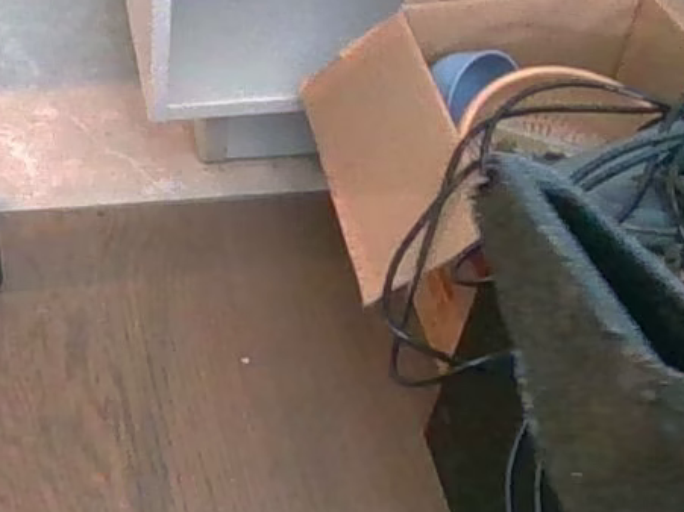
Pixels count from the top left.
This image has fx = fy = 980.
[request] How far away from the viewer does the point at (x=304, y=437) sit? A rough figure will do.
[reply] About 85 cm from the camera.
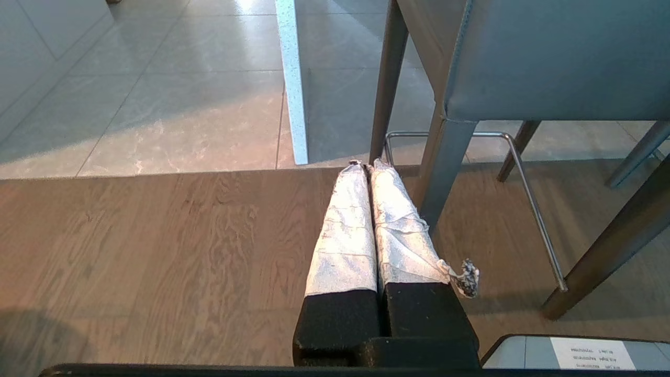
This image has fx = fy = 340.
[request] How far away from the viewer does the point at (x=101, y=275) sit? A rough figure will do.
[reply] About 78 cm from the camera.
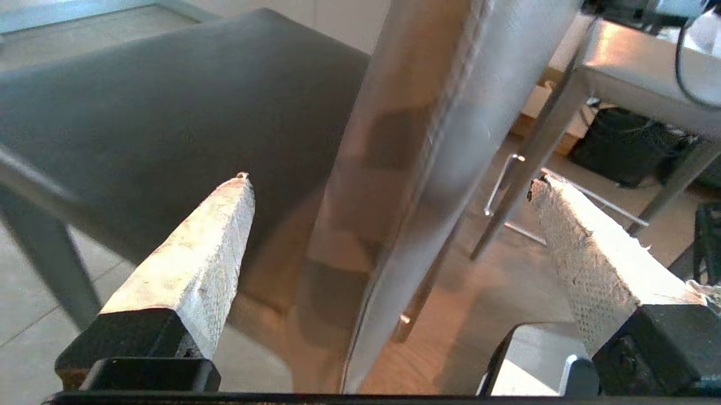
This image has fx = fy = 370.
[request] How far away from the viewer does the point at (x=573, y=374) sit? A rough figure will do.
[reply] About 56 cm from the camera.
